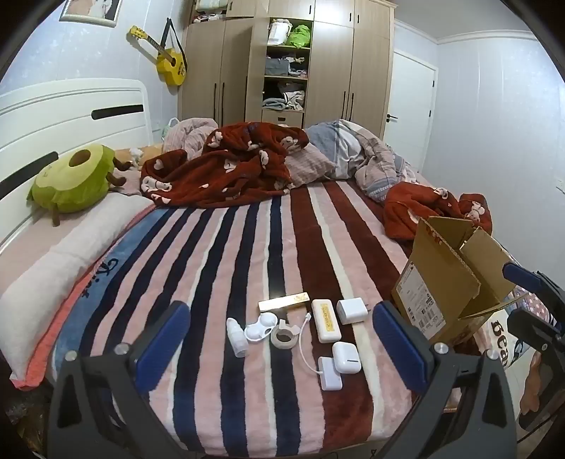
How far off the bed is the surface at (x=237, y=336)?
roughly 17 mm
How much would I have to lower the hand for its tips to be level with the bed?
roughly 203 mm
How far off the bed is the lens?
roughly 304 mm
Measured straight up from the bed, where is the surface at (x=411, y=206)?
roughly 99 mm
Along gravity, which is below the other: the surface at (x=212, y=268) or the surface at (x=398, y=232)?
the surface at (x=212, y=268)
